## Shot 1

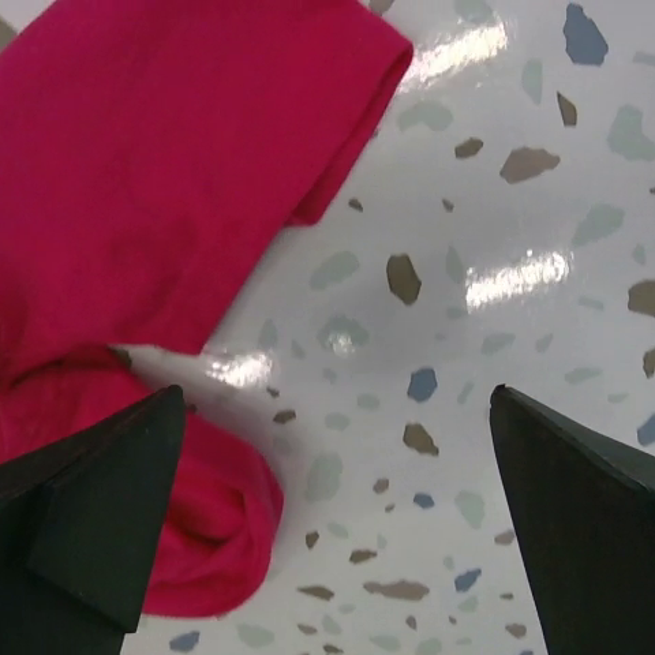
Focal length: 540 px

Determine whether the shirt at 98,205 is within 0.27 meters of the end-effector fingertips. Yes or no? Yes
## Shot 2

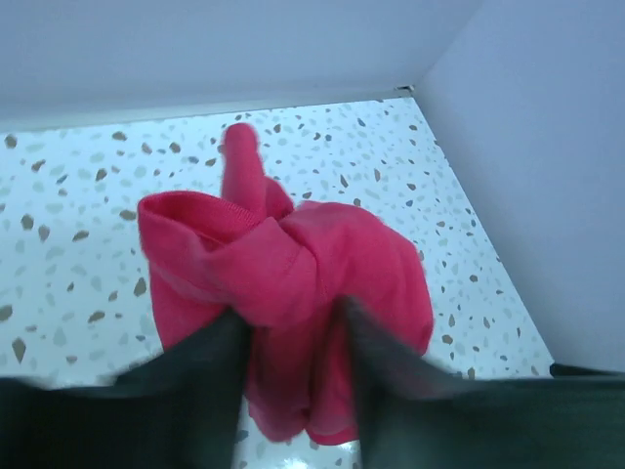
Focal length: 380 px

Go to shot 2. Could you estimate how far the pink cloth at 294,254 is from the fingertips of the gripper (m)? The fingertips are 0.029 meters from the pink cloth at 294,254.
